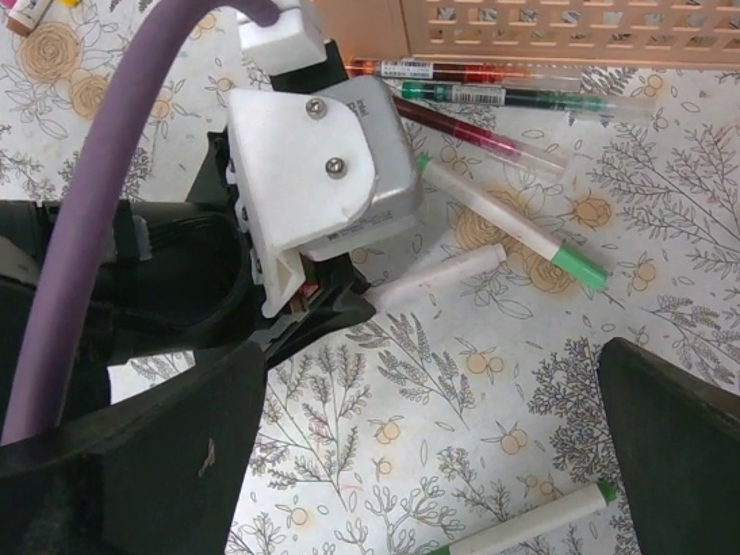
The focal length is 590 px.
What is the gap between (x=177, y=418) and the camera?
10.3 cm

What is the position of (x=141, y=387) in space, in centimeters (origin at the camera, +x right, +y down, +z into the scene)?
(-13.0, 6.3, 35.0)

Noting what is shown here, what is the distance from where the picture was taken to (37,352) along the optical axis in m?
0.10

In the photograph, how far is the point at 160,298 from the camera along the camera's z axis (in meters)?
0.20

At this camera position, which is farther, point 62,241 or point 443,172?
point 443,172

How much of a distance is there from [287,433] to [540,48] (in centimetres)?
25.4

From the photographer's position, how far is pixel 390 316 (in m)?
0.33

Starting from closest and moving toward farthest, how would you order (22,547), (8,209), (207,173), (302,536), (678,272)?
(22,547)
(8,209)
(207,173)
(678,272)
(302,536)

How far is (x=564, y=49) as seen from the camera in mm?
307

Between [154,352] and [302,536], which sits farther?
[302,536]

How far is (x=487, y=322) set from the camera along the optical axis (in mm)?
321

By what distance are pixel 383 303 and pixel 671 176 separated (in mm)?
176

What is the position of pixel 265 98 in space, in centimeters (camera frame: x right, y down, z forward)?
(-2.8, -4.9, 16.3)

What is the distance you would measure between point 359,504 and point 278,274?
0.20 metres

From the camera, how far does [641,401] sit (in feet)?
0.37

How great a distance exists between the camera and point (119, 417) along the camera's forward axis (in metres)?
0.10

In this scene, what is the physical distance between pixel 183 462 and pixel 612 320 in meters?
0.26

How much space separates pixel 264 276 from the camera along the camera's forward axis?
0.576ft

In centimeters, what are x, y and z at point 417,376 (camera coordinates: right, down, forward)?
(2.7, 5.5, 32.4)

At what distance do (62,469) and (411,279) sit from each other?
10.04 inches

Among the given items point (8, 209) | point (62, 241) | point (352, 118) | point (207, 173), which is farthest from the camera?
point (207, 173)

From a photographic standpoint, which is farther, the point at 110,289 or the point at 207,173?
the point at 207,173

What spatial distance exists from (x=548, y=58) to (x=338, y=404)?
22.6cm
